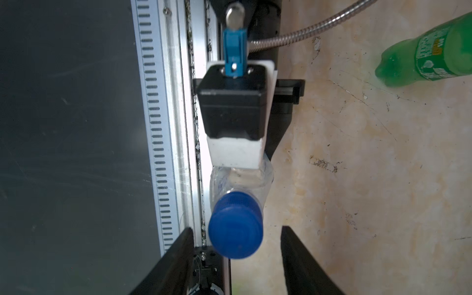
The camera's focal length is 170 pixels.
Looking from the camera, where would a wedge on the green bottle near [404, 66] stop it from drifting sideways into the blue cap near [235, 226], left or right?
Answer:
Left.
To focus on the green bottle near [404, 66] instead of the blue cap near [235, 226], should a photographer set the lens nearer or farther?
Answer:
Farther.
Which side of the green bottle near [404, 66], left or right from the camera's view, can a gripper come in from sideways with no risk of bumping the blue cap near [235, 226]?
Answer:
Right.
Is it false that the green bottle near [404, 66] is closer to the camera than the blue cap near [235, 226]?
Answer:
Yes.
